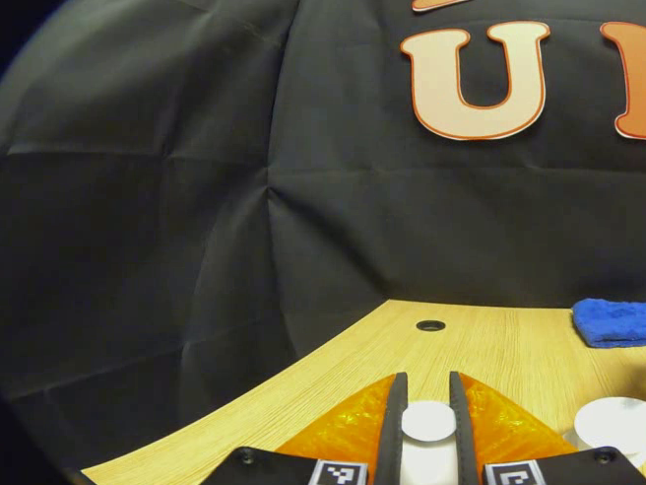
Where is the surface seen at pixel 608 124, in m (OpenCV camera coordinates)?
(0.512, -0.270, 0.371)

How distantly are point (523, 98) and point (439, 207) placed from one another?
0.316 meters

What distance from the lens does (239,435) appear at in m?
0.251

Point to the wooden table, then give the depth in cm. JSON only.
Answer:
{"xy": [501, 357], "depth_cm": 38.8}

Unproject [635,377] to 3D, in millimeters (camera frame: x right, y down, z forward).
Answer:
(381, 210, 216)

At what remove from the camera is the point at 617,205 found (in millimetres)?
399

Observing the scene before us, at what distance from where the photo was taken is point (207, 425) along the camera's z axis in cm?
26.5

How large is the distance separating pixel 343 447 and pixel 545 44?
2.458 feet

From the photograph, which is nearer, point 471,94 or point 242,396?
point 242,396

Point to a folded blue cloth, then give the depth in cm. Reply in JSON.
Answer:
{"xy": [613, 321], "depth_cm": 35.1}

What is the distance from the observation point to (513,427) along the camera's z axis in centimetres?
7.5

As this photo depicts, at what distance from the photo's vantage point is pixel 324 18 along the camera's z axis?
0.647 m

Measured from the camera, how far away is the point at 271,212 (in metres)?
0.747

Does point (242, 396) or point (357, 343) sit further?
point (357, 343)

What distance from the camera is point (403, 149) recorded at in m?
0.629

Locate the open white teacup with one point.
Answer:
(622, 425)

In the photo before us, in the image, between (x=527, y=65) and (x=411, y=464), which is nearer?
(x=411, y=464)

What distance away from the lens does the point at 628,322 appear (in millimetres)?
326

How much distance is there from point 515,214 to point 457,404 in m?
0.554

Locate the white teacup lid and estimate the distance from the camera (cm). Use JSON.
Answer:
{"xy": [426, 436], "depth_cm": 8.4}

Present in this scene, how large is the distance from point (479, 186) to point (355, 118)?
0.330 m
